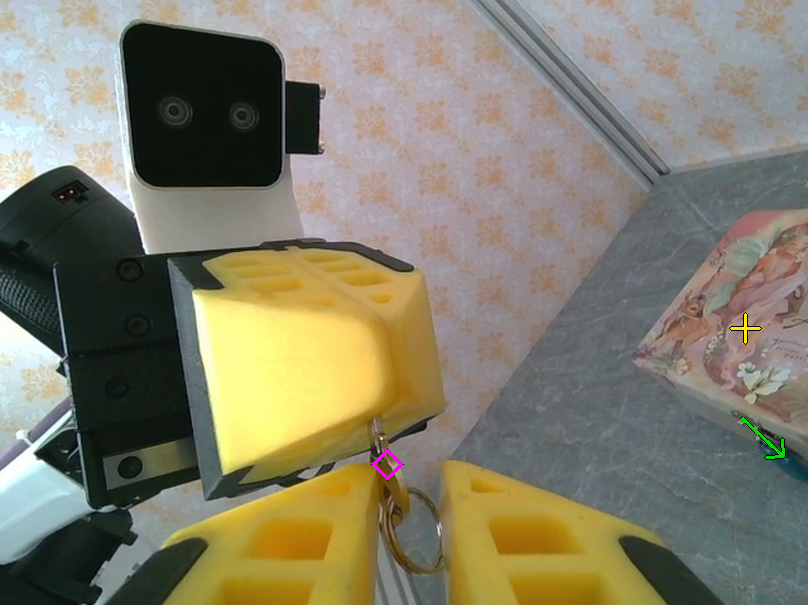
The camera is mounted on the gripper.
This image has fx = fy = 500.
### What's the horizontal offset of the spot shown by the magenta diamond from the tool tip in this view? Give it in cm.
0.5 cm left

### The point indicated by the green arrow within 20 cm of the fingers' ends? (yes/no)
No

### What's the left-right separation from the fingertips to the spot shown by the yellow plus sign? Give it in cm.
25.6 cm right

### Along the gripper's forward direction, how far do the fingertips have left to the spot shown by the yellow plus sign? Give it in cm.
25.7 cm

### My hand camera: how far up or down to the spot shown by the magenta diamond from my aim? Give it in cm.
0.5 cm up

